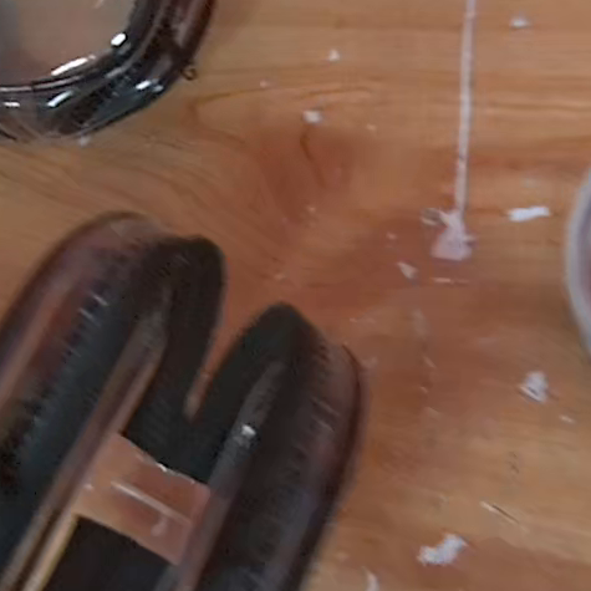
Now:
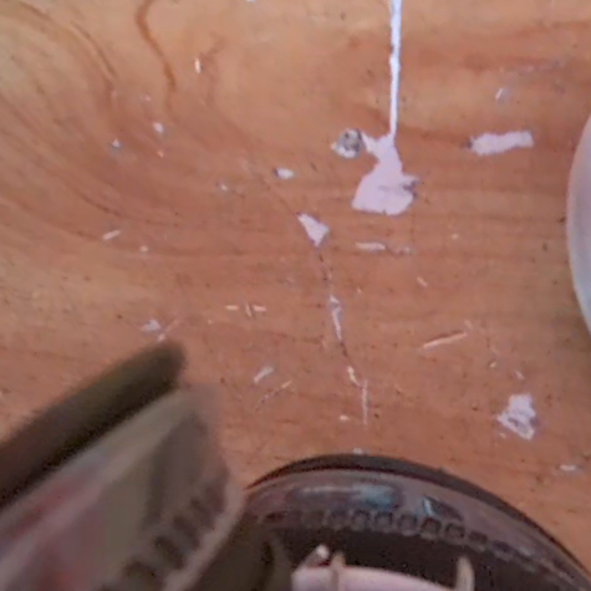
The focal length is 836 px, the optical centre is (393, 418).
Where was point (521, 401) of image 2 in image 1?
[536, 376]
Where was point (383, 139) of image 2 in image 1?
[453, 213]
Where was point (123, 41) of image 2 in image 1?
[292, 156]
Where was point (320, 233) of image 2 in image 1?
[411, 272]
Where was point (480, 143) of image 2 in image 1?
[514, 214]
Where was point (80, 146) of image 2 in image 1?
[261, 221]
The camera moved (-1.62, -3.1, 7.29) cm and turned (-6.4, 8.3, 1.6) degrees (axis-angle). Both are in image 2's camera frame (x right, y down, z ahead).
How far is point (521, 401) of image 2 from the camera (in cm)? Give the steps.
Same point in image 1: (536, 376)
Lens distortion: small
Without the rotation = (536, 376) rotated by (6.4, -8.3, -1.6) degrees = (412, 280)
Shift in y = 280 - 401 = -121 px
Pixels from centre = 280 - 418 = -138 px
Depth = (focal length * move down - pixels from centre * move ahead) / shift = (836 * (-3.1) - (-138) * 7.29) / (-121) = (-2591.6 - (-1006.02)) / (-121) = -1585.58 / (-121) = 13.1 cm
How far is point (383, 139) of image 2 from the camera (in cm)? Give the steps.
Same point in image 1: (453, 213)
Lens distortion: small, but non-square pixels can throw off triangulation
Depth ≈ 14.5 cm
